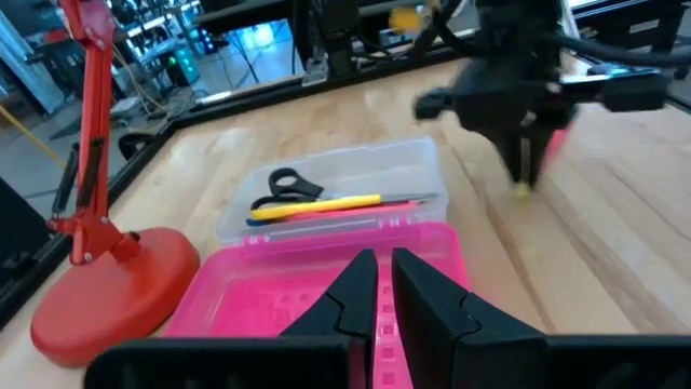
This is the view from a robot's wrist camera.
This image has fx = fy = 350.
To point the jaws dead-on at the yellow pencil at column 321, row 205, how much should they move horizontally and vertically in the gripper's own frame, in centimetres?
3.8 cm left, 6.9 cm down
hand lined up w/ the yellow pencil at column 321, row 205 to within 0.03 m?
No
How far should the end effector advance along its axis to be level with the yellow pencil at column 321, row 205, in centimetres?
About 22.5 cm
